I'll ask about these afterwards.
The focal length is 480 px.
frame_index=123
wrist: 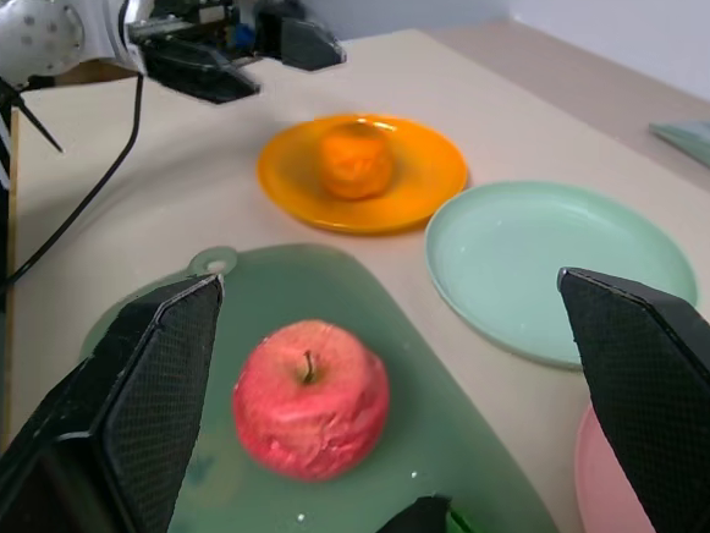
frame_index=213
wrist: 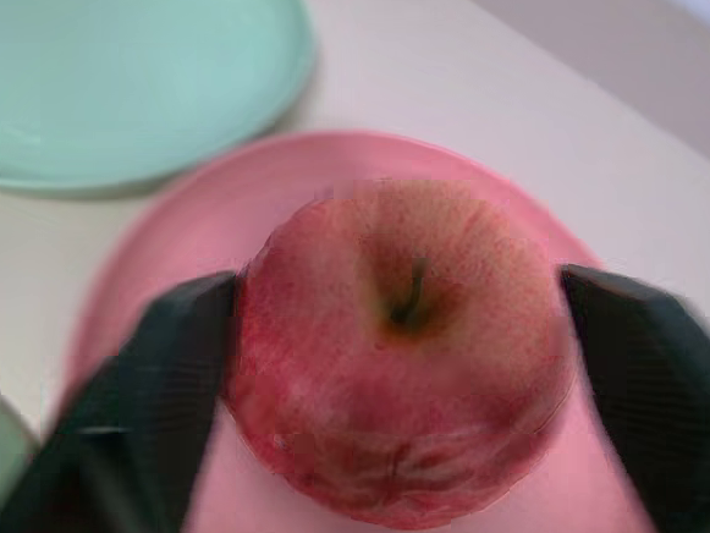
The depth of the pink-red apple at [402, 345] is 89 mm.
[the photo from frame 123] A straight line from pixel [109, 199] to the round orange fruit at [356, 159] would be 231 mm long.
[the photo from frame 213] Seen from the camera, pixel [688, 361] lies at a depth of 65 mm.
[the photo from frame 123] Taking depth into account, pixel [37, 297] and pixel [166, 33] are 215 mm apart.
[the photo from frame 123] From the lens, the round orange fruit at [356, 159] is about 410 mm away.
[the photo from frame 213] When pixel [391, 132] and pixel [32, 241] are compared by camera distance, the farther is pixel [391, 132].
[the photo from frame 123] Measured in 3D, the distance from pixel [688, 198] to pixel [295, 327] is 409 mm.
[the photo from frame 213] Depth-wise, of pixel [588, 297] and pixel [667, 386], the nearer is pixel [667, 386].
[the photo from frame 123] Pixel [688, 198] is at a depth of 453 mm.
